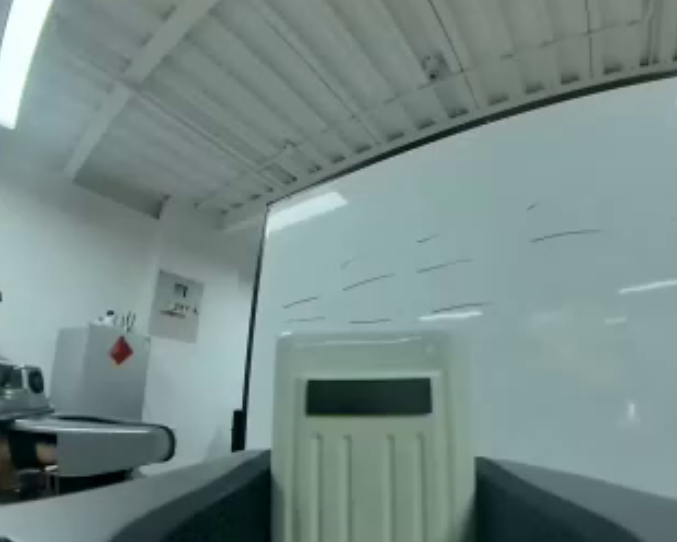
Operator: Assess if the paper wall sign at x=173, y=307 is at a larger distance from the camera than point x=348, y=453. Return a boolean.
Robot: true
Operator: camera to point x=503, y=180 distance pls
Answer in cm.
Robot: The scene depth at point x=503, y=180 is 53.0 cm.
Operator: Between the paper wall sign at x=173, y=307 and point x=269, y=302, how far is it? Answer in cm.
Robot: A string stretched from point x=269, y=302 to the paper wall sign at x=173, y=307 would measure 220.2 cm.
